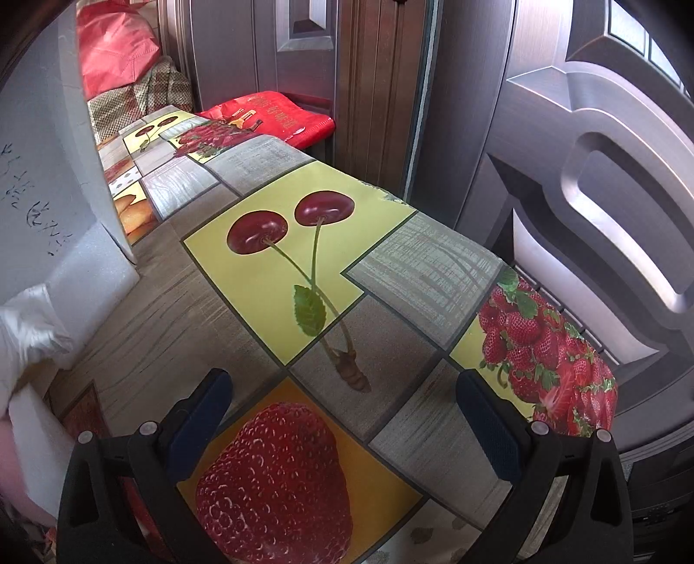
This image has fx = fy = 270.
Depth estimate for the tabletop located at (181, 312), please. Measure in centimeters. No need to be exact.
13 centimeters.

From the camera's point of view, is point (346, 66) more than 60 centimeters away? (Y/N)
N.

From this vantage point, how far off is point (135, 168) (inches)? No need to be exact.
9 inches.

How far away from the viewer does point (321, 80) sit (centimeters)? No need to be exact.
43 centimeters.

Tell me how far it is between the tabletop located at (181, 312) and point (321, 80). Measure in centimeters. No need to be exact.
56 centimeters.

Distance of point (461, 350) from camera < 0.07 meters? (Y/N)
N.

